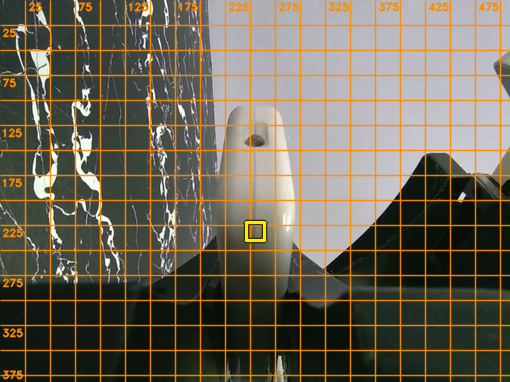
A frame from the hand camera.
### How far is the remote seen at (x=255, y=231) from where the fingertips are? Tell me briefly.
Close to 3.3 inches.

